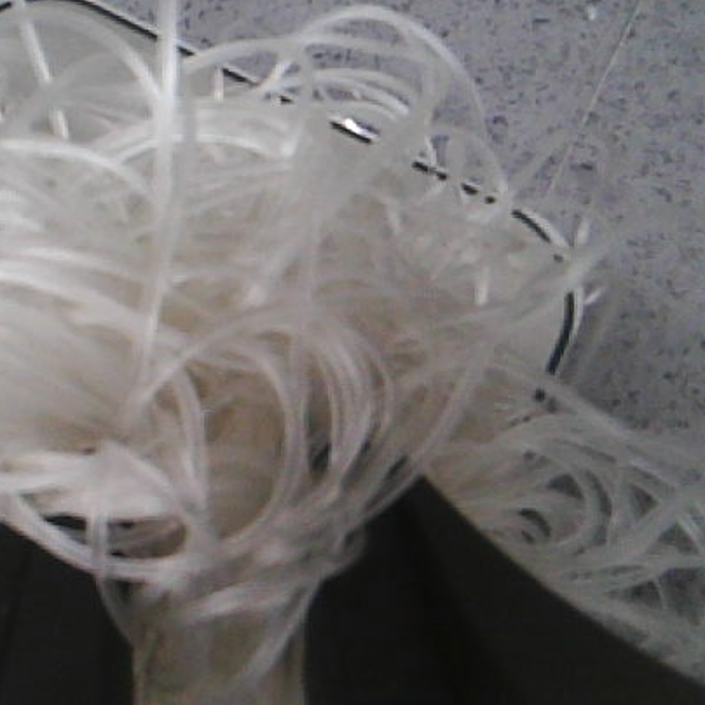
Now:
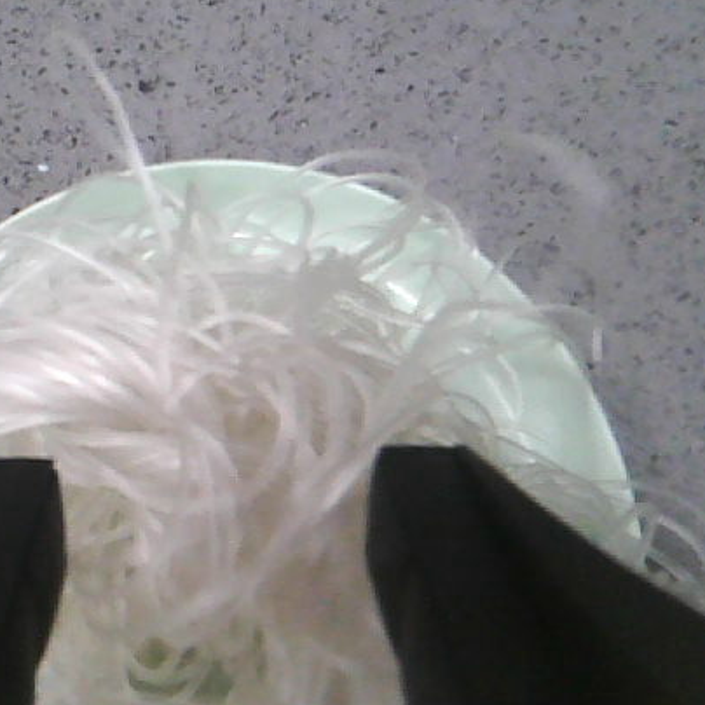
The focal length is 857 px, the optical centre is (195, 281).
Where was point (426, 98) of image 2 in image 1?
out of view
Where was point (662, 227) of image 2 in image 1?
out of view
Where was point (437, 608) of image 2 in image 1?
on the gripper
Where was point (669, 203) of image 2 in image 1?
out of view
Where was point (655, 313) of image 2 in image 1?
out of view
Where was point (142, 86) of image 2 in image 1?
out of view
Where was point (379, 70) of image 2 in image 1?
out of view
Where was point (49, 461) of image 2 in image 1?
on the gripper
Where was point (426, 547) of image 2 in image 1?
on the gripper
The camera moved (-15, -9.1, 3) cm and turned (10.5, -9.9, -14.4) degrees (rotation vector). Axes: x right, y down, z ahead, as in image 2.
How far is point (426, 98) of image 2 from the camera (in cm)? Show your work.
Same point in image 1: out of view, so can't triangulate
Depth ≈ 25.2 cm
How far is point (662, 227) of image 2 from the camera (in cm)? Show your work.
Same point in image 1: out of view, so can't triangulate
Depth ≈ 23.2 cm
